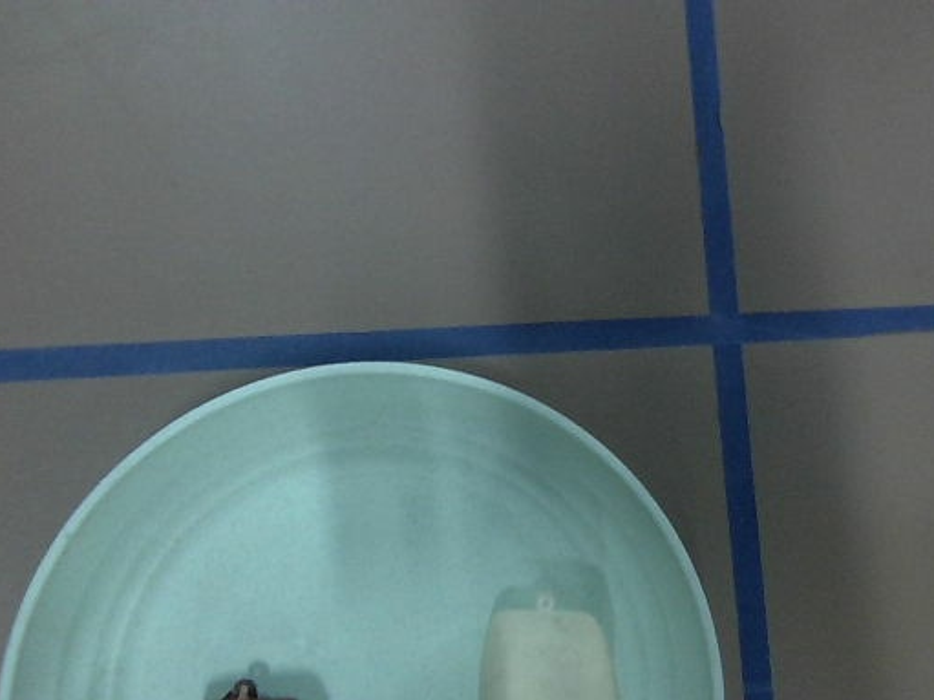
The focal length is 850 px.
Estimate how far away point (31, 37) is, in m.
0.26
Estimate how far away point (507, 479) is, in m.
0.26
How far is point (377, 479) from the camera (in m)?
0.26
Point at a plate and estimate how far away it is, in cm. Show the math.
Location: (322, 530)
Endpoints: (17, 620), (710, 620)
Apparent size = 710 - 17 = 693 px
Physical size ≈ 19.0 cm
Depth = focal length · physical size / apparent size = 850 · 19.0 / 693 = 23.3 cm
